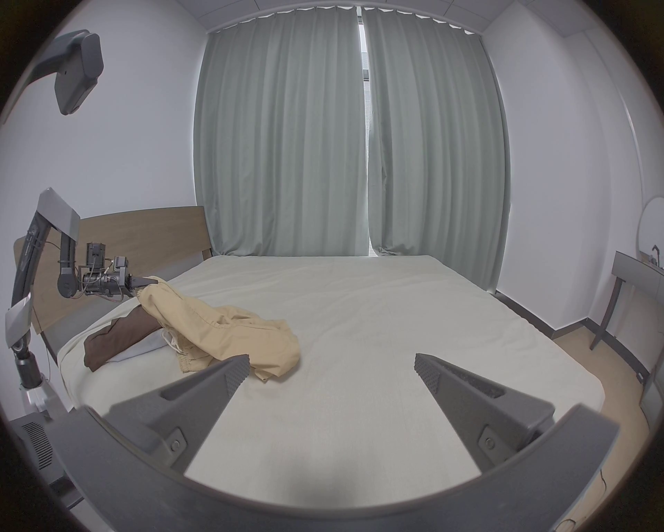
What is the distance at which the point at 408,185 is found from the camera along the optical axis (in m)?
1.25

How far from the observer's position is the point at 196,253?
4.222ft

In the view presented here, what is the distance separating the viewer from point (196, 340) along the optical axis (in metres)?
0.32

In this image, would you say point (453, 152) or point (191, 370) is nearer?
point (191, 370)

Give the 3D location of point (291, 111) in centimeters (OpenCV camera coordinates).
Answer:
(-32.2, -121.6, 111.8)

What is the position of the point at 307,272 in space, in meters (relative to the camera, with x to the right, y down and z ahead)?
(-0.150, 0.038, 1.081)

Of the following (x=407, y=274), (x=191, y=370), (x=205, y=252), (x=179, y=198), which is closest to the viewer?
(x=191, y=370)

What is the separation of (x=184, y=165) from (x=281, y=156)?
88.5 centimetres

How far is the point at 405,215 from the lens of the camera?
4.364 ft

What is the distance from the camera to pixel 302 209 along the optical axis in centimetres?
137.4

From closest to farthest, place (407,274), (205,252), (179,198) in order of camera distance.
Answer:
(407,274) < (179,198) < (205,252)

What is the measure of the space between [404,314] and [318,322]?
31.3 cm

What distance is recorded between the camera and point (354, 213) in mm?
1365

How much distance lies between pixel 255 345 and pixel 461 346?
0.56 m

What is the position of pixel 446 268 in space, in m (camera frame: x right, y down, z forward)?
(0.794, 0.017, 1.110)

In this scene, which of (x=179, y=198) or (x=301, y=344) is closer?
(x=301, y=344)

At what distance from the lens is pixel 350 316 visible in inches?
24.82

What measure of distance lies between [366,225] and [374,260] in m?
0.30

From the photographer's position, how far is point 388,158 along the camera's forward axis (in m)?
1.21

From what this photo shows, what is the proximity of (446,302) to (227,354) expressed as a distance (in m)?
0.80

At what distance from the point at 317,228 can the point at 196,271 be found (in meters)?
0.99

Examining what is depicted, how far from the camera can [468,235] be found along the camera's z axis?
51.89 inches

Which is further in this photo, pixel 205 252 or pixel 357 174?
pixel 205 252
